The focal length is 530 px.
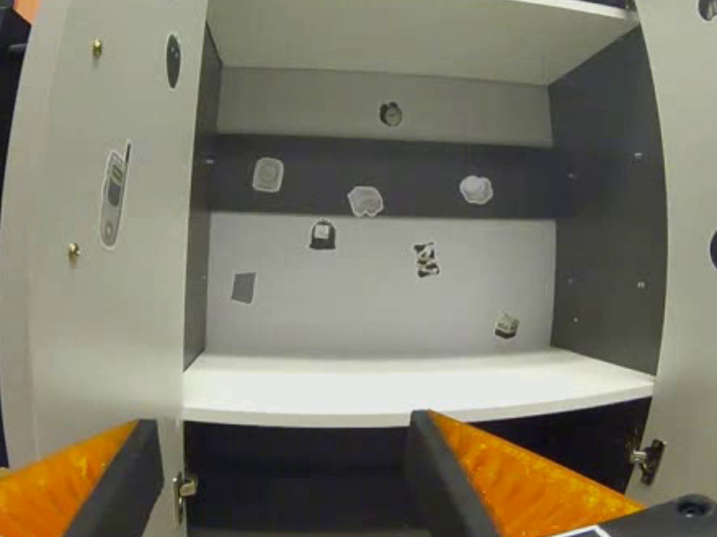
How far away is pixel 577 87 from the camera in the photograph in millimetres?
621

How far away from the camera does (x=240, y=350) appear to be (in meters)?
0.680

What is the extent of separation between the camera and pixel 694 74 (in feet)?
1.299

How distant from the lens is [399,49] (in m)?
0.573

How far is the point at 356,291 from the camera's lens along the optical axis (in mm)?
693

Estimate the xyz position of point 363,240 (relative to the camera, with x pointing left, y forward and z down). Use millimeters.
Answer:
(-7, 685, -41)

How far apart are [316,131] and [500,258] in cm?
32.3

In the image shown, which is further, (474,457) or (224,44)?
(224,44)

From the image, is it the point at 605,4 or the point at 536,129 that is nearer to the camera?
the point at 605,4

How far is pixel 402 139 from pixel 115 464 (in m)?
0.625

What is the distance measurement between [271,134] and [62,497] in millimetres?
614

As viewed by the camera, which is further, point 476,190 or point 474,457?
point 476,190

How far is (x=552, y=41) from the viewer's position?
20.74 inches

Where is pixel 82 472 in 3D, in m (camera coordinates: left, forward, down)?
(0.063, 0.106, 0.060)

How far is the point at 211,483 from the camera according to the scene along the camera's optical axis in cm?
58.1

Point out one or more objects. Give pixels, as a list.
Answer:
- shoe cabinet (407, 33)

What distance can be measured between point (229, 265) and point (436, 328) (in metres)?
0.297

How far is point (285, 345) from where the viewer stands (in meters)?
0.689
